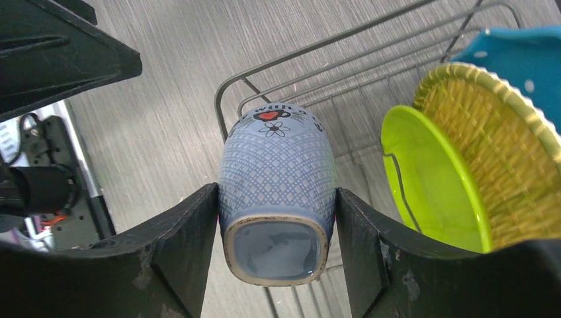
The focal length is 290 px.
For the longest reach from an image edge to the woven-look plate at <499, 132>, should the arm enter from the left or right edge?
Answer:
left
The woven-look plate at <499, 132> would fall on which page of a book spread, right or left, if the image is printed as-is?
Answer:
right
